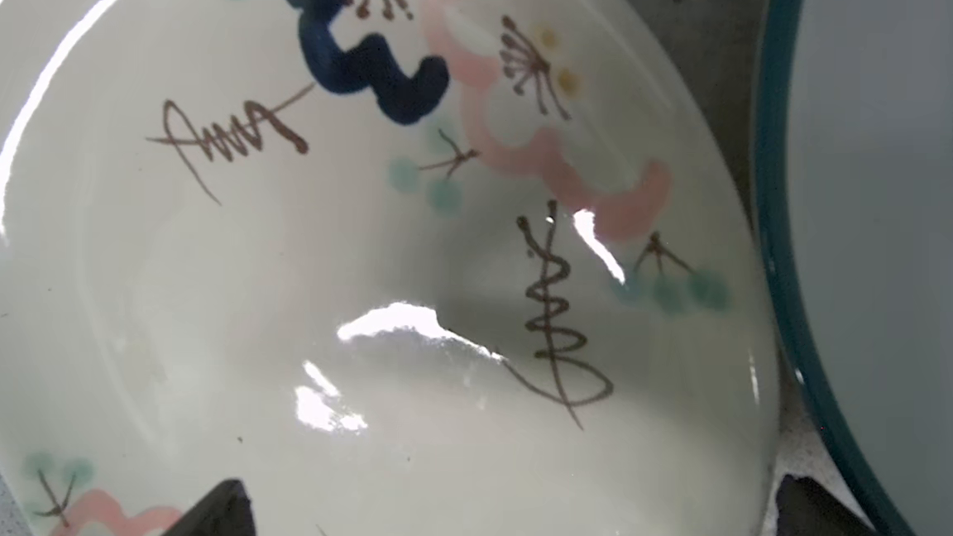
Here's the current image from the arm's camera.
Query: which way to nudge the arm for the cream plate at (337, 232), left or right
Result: Left.
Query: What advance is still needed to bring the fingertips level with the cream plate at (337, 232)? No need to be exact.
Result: About 0.05 m.
